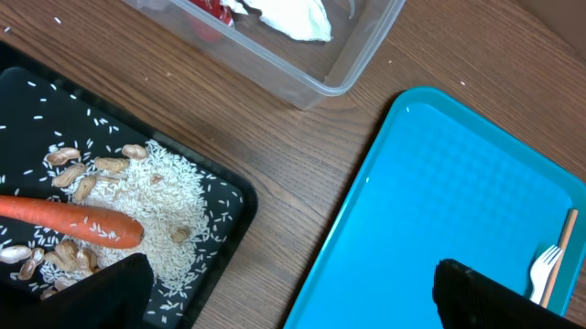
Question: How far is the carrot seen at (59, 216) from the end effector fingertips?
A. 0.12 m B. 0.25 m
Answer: B.

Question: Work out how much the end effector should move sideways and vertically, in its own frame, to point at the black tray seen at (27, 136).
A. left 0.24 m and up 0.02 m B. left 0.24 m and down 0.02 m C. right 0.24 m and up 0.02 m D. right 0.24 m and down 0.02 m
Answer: B.

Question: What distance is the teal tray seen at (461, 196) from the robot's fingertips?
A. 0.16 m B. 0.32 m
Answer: B.

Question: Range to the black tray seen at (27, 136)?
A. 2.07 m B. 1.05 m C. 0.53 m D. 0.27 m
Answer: D.

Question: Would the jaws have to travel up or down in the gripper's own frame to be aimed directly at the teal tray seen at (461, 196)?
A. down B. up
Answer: A.

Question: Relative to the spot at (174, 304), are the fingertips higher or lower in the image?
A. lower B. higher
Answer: B.

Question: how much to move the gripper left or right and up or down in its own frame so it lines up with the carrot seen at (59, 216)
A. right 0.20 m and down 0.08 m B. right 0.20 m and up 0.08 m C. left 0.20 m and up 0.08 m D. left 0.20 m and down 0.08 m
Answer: D.

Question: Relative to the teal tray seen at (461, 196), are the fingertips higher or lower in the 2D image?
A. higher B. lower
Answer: B.

